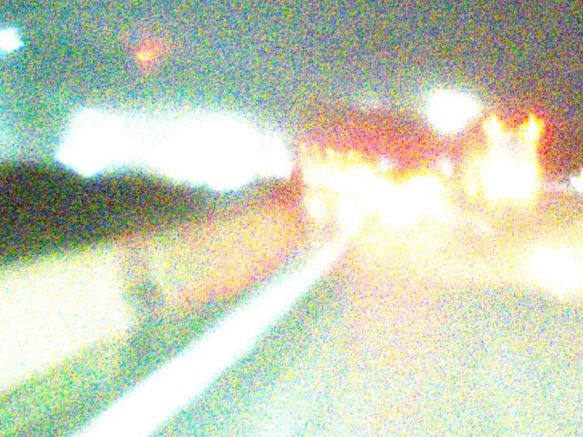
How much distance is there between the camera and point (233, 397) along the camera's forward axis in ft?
31.3

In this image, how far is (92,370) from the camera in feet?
36.5

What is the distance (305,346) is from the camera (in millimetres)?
12159

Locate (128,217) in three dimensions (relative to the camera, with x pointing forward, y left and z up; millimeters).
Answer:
(16348, 1821, 15)

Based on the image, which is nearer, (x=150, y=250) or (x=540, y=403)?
(x=540, y=403)

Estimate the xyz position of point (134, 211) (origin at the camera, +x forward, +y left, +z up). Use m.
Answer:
(16.39, 1.76, 0.08)

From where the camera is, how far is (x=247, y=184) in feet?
102

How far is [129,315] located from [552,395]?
17.9 feet

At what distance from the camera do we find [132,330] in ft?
45.8

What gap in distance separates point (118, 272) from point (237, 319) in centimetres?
134

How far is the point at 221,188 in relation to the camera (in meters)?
30.9

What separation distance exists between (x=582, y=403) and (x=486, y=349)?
2.81m

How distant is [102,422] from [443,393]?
2.46 metres

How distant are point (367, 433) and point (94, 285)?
17.8 feet

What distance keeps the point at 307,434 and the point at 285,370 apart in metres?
2.83

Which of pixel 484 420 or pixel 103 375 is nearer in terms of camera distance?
pixel 484 420

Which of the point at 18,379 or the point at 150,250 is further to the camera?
the point at 150,250

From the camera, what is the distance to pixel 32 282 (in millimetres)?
11183

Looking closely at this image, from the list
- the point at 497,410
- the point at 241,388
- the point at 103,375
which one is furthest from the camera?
the point at 103,375

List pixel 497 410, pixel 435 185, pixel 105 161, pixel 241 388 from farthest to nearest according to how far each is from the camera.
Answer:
1. pixel 435 185
2. pixel 105 161
3. pixel 241 388
4. pixel 497 410

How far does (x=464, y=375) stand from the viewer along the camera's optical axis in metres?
10.6

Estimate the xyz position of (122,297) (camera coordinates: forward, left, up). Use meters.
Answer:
(14.02, 1.61, -0.72)

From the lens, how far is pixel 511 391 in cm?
989
